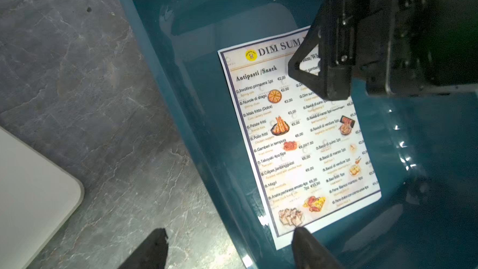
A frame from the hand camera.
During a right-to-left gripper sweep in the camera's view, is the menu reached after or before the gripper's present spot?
before
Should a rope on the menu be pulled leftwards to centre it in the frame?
yes
